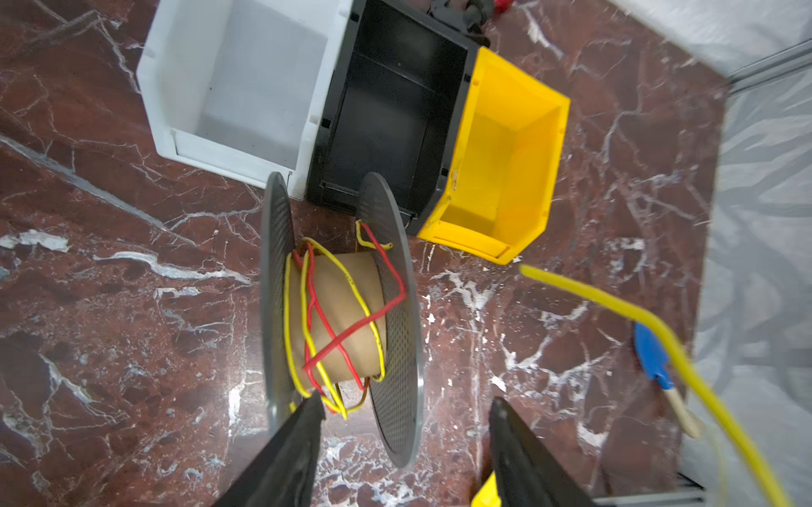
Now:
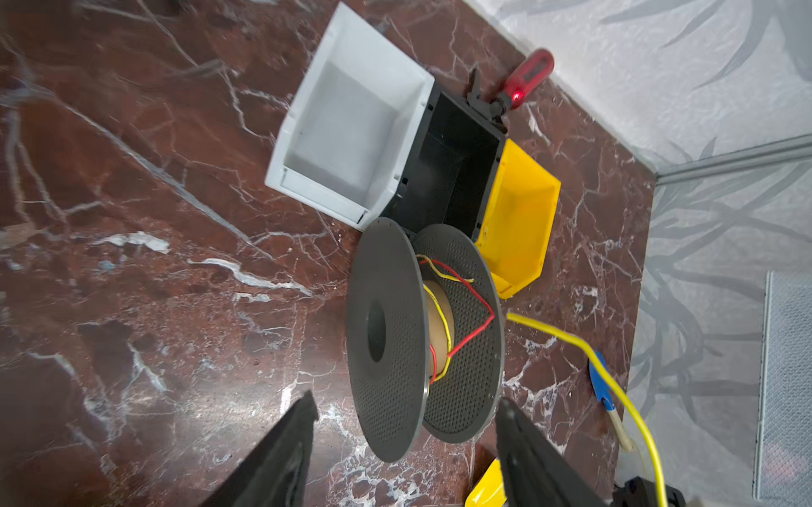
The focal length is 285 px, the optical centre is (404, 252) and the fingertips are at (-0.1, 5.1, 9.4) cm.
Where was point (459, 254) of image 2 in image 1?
[377, 212]
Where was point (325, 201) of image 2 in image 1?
[239, 167]
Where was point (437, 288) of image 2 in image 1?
[367, 260]
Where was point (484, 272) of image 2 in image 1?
[396, 233]
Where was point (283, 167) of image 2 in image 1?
[169, 130]
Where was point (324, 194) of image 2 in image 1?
[234, 158]
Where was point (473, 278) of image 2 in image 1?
[391, 242]
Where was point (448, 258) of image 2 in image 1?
[371, 219]
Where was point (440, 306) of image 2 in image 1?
[357, 283]
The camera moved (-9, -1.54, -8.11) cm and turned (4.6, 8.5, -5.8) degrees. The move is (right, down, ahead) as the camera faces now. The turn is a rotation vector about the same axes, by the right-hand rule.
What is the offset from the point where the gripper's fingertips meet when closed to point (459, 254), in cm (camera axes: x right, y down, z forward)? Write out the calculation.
In image 1: (377, 212)
Lens distortion: small
Corrected for the turn = (377, 212) rotated by (-4.6, -8.5, 5.8) degrees = (337, 230)
Shift in x = 337 - 459 = -122 px
Pixels from centre = 337 - 404 = -67 px
Depth = (focal length × move right - pixels from centre × move ahead) / shift = (285 × (-9) - (-67) × (-8.11)) / (-122) = (-2565 - 543.37) / (-122) = -3108.37 / (-122) = 25.5 cm
Right of the camera = (x - centre x) × depth / focal length = (459 - 404) × 25.5 / 285 = 4.9 cm
Down from the camera = (y - centre y) × depth / focal length = (254 - 252) × 25.5 / 285 = 0.2 cm
From the fingertips = (right, down, depth) - fingertips = (4.9, 0.2, 25.5) - (-0.1, 5.1, 9.4) = (5.0, -4.9, 16.1) cm
Between the fingers? no
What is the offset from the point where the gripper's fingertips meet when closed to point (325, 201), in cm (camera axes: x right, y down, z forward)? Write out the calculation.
In image 1: (239, 167)
Lens distortion: small
Corrected for the turn = (239, 167) rotated by (-4.6, -8.5, 5.8) degrees = (191, 165)
Shift in x = 191 - 325 = -134 px
Pixels from centre = 191 - 404 = -213 px
Depth = (focal length × move right - pixels from centre × move ahead) / shift = (285 × (-9) - (-213) × (-8.11)) / (-134) = (-2565 - 1727.43) / (-134) = -4292.43 / (-134) = 32.0 cm
Right of the camera ≈ -8.9 cm
Down from the camera ≈ -5.3 cm
From the fingertips = (right, down, depth) - fingertips = (-8.9, -5.3, 32.0) - (-0.1, 5.1, 9.4) = (-8.8, -10.4, 22.6) cm
Between the fingers? no
